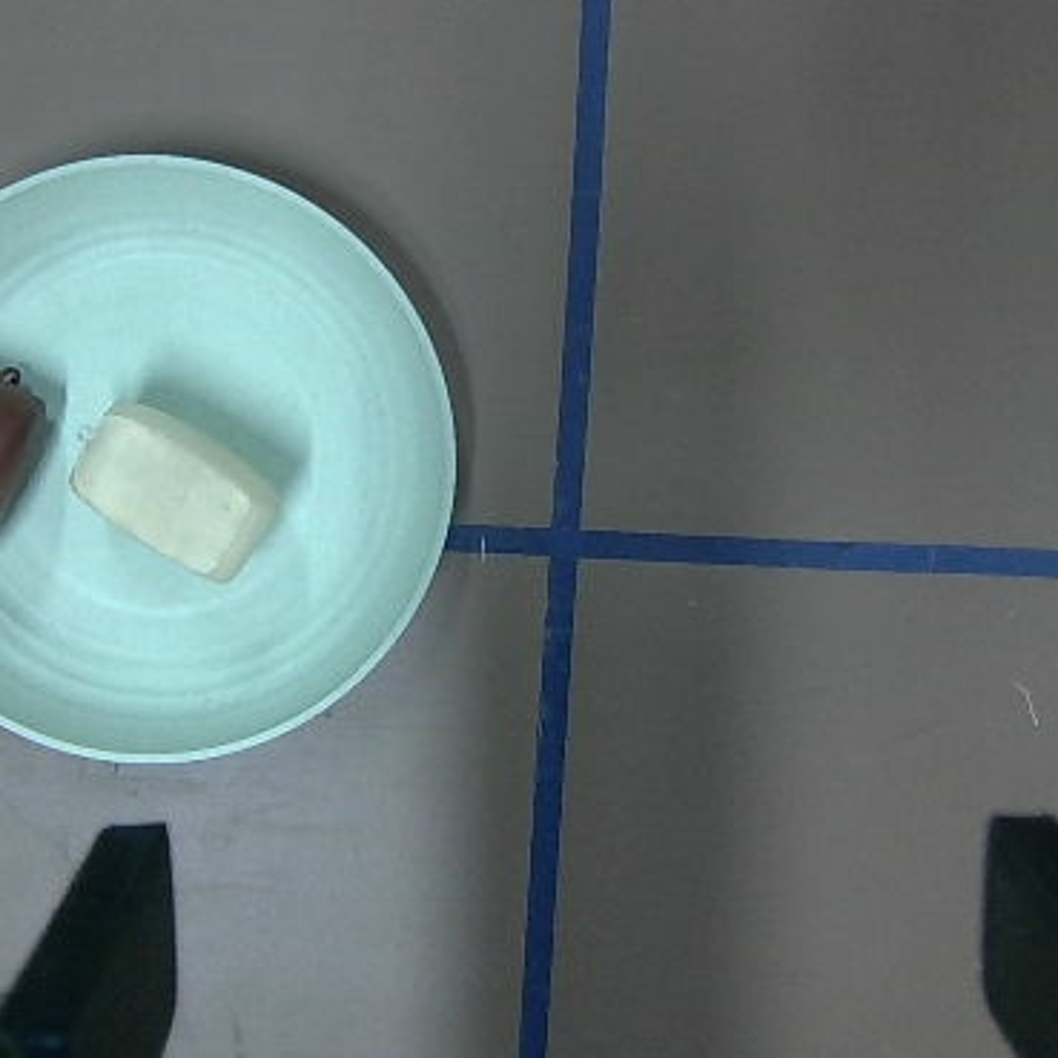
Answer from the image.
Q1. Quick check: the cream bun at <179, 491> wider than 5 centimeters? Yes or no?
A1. No

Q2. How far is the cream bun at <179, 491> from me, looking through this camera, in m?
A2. 0.417 meters

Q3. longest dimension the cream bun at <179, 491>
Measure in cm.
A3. 6.2 centimeters

